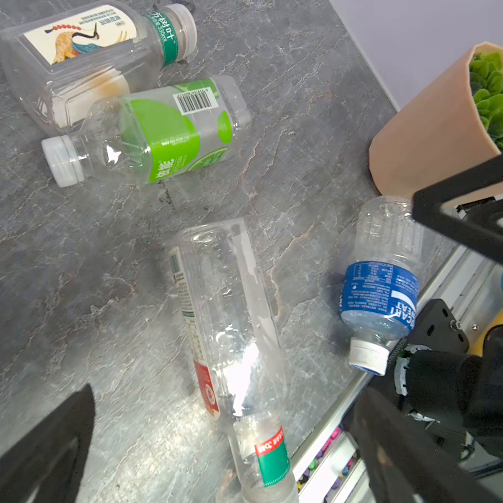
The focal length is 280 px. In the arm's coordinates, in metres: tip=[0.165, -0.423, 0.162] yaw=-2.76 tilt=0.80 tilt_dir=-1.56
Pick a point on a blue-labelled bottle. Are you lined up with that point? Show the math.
Blue-labelled bottle: pixel (381, 283)
Going straight down, the gripper lands at: (151, 363)
Gap right in the image ≈ 0.189 m
Gap up in the image ≈ 0.060 m
Image right, in the arm's axes = (cos(yaw), sin(yaw)) = (cos(-2.76), sin(-2.76)) = (-0.928, -0.372)
Image up, in the arm's axes = (-sin(yaw), cos(yaw)) = (0.372, -0.928)
Move = gap right · image right + gap up · image up = 0.189 · (-0.928, -0.372) + 0.060 · (0.372, -0.928) = (-0.153, -0.126) m
Goal = tip + move = (0.165, -0.423) + (-0.153, -0.126) = (0.012, -0.549) m
Distance to move = √((-0.153)² + (-0.126)²) = 0.198 m
Lined up (within 0.02 m)? 0.198 ≥ 0.02, so no
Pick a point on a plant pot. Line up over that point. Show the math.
Plant pot: pixel (434, 140)
Going straight down, the gripper lands at: (151, 363)
Gap right in the image ≈ 0.241 m
Gap up in the image ≈ 0.185 m
Image right, in the arm's axes = (cos(yaw), sin(yaw)) = (cos(-2.76), sin(-2.76)) = (-0.928, -0.372)
Image up, in the arm's axes = (-sin(yaw), cos(yaw)) = (0.372, -0.928)
Move = gap right · image right + gap up · image up = 0.241 · (-0.928, -0.372) + 0.185 · (0.372, -0.928) = (-0.155, -0.261) m
Goal = tip + move = (0.165, -0.423) + (-0.155, -0.261) = (0.010, -0.684) m
Distance to move = √((-0.155)² + (-0.261)²) = 0.304 m
Lined up before the move (within 0.02 m)? 0.304 ≥ 0.02, so no
